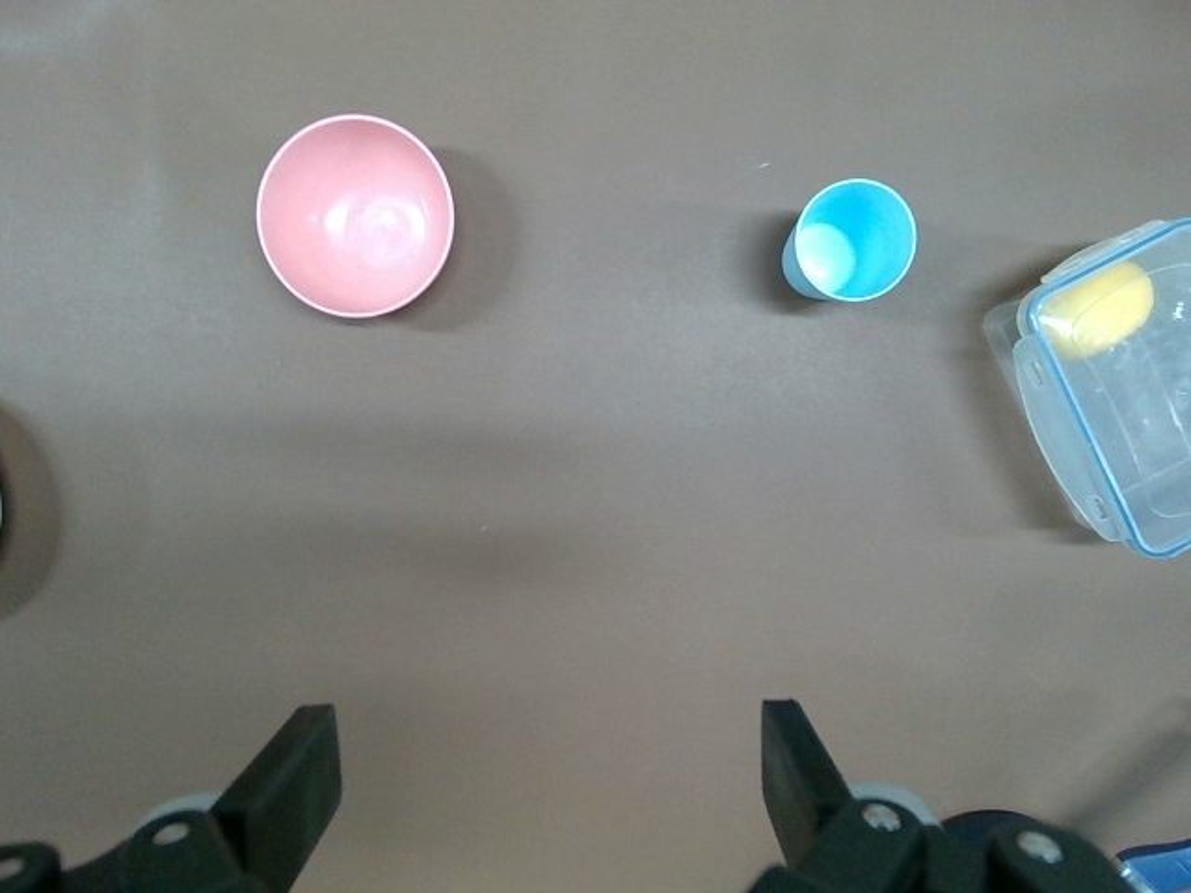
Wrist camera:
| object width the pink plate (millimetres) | 136 |
